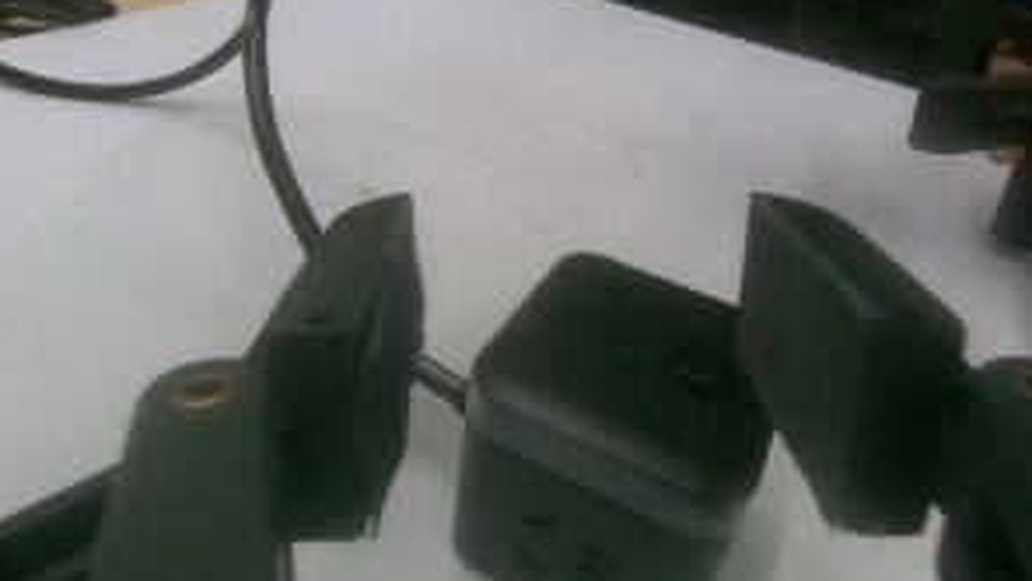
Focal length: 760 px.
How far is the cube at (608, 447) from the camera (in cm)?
14.4
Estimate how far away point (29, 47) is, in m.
0.38
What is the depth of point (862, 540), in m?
0.20
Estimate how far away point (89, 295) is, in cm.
23.9
